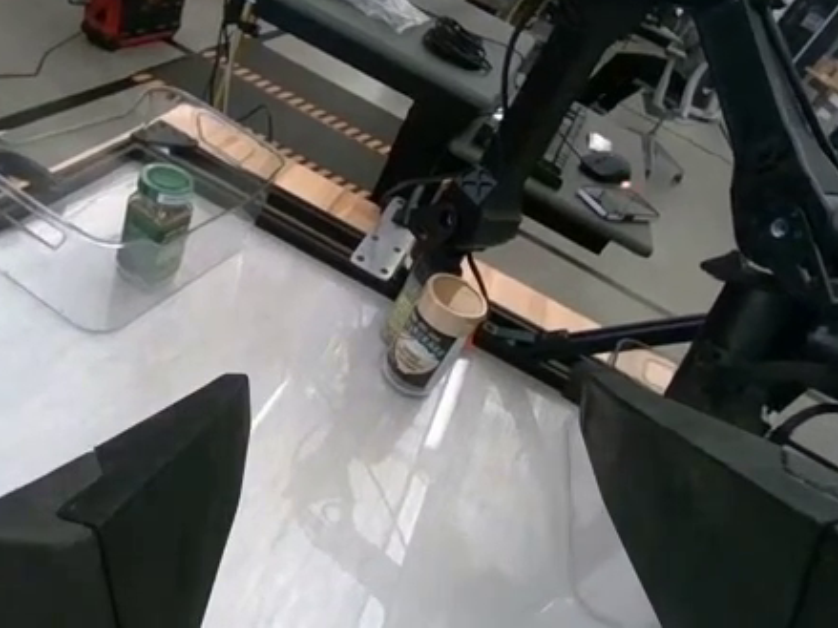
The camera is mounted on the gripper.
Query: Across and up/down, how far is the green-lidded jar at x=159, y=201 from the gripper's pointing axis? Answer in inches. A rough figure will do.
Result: left: 7 inches, then down: 2 inches
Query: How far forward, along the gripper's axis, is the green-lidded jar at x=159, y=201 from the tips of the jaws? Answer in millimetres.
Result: approx. 409 millimetres
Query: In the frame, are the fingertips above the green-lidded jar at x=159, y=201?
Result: no
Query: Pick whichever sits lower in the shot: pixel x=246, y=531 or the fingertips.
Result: pixel x=246, y=531
